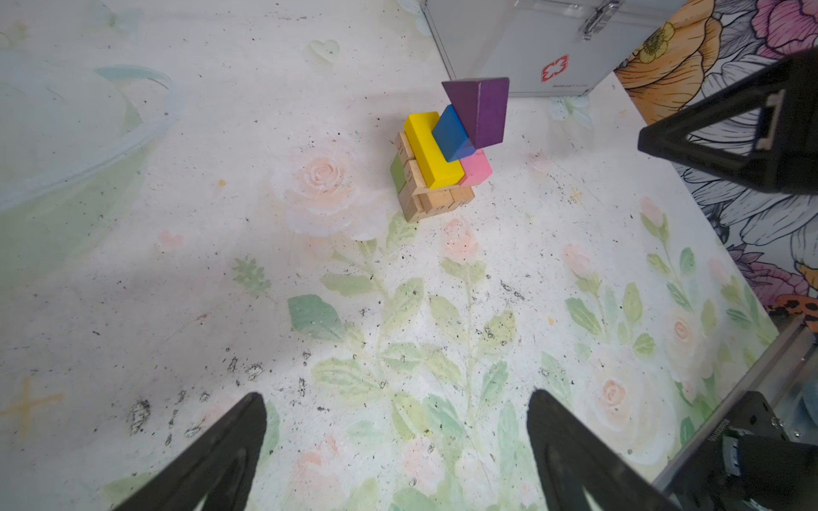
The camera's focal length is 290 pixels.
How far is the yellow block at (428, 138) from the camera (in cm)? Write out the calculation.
True size ≈ 6.4 cm
Edges: (418, 113), (448, 185)
Size in pixels = √((448 - 418)² + (185 - 113)²) = 78 px
Distance from the camera = focal length · true size / size in pixels = 290 · 6.4 / 78 = 23.8 cm
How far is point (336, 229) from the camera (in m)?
0.27
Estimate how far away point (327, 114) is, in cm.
30.7
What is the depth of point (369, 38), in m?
0.36
